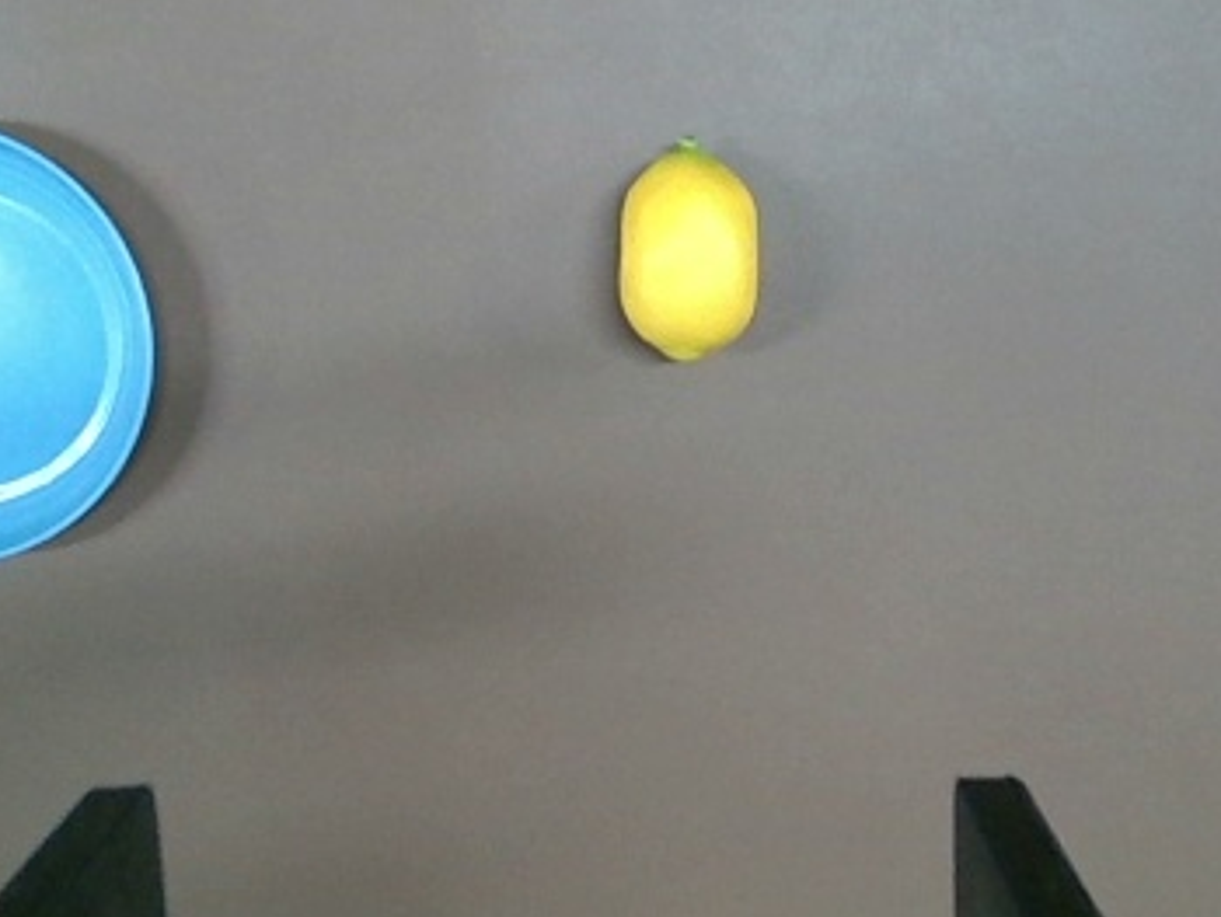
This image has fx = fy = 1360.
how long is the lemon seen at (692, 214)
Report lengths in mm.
92 millimeters
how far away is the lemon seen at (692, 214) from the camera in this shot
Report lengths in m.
0.549 meters
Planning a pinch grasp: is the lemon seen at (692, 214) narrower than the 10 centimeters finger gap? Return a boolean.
True
